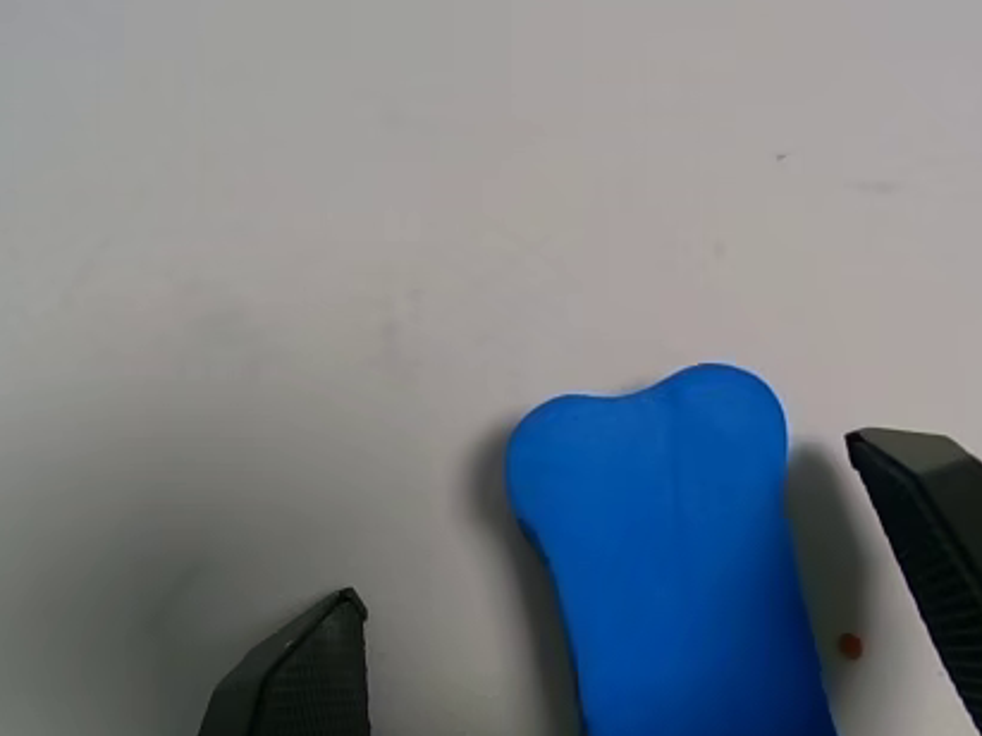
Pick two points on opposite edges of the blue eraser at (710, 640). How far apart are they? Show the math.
True size ≈ 3.5 cm
Opposite edges: (576, 671), (806, 618)
Size in the image = √((806 - 576)² + (671 - 618)²) = 236 px
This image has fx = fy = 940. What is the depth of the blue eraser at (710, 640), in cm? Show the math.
Distance from the camera = focal length × true size / size in the image = 940 × 3.5 / 236 = 13.9 cm
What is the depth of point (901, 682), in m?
0.156
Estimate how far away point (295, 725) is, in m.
0.103
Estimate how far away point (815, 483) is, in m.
0.162
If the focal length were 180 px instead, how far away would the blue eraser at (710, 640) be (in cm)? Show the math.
Distance from the camera = focal length × true size / size in the image = 180 × 3.5 / 236 = 2.7 cm
